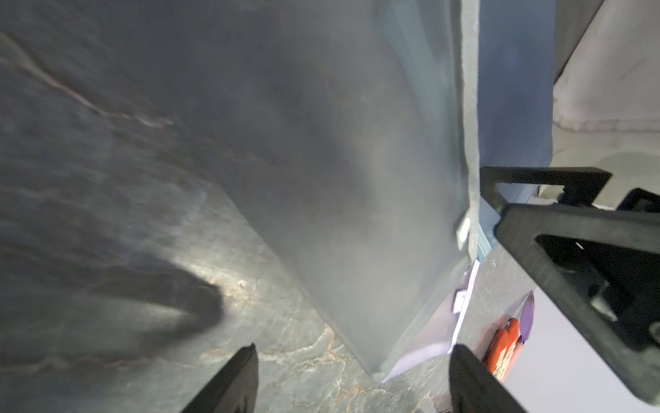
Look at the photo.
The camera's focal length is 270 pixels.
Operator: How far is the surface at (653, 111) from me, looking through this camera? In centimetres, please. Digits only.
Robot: 20.0
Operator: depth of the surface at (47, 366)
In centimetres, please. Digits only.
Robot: 7.6
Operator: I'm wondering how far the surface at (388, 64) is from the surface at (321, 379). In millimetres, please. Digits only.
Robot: 160
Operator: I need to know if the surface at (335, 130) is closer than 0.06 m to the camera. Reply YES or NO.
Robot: NO
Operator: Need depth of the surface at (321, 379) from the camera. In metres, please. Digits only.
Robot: 0.161
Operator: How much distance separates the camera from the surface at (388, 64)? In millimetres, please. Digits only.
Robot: 111
